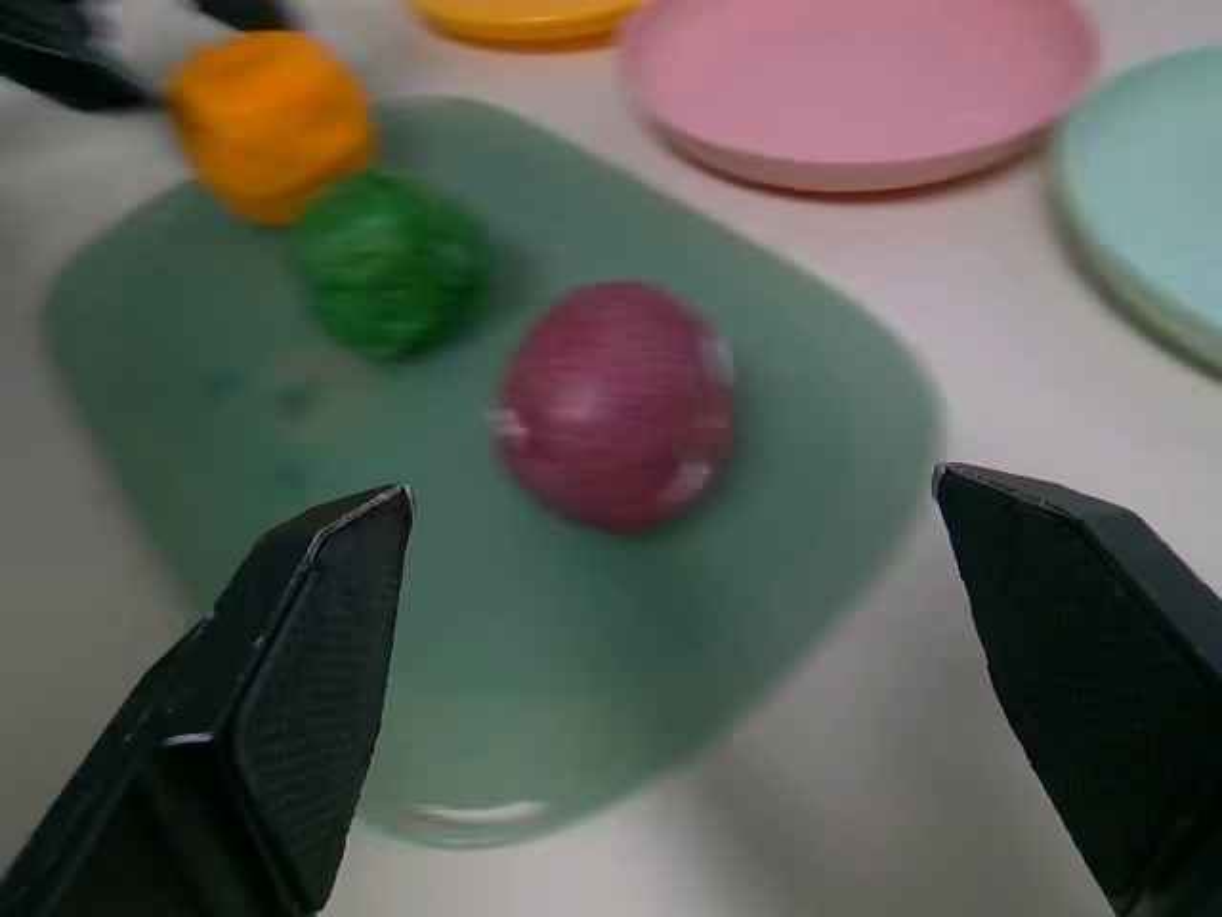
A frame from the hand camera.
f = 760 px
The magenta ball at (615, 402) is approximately 5.9 centimetres in width.
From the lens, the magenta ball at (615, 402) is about 17.1 centimetres away.
